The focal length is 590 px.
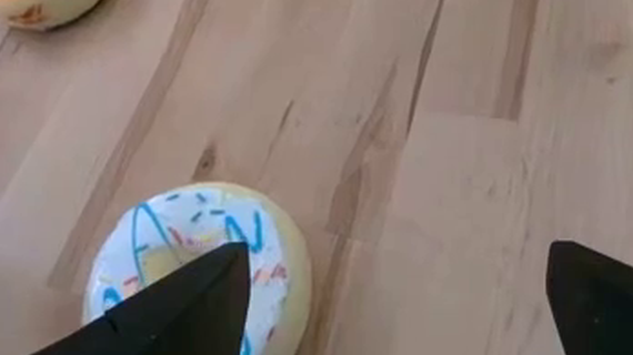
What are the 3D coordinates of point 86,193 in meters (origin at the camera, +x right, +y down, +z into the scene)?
(-0.102, 0.007, 0.267)

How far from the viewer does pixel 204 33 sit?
300 millimetres

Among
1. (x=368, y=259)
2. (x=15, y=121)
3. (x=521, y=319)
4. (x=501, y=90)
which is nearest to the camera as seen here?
(x=521, y=319)

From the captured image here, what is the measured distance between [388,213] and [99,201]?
0.128 m

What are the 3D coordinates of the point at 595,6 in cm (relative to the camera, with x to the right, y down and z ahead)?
(12.7, -7.8, 25.8)

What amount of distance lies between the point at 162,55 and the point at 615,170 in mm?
216

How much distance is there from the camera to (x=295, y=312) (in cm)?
19.7

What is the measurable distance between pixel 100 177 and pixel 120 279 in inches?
3.02

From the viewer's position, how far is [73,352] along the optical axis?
6.6 cm

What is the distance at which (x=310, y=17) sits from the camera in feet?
0.954

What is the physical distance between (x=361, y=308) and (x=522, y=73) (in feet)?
0.402

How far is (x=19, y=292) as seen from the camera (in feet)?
0.822

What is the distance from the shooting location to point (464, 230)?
0.222 m

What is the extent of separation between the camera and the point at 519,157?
9.11 inches

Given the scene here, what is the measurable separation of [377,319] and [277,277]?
1.67 inches

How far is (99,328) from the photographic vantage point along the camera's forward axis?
72 mm

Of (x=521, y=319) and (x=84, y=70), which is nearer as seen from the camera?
(x=521, y=319)

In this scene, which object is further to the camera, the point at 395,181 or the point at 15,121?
the point at 15,121

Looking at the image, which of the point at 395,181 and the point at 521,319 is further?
the point at 395,181

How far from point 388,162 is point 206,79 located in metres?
0.102

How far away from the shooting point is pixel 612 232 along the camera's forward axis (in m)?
0.209

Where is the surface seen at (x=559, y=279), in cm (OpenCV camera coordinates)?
(4.2, 1.8, 10.0)

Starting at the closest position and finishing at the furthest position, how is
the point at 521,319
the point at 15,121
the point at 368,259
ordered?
the point at 521,319 < the point at 368,259 < the point at 15,121
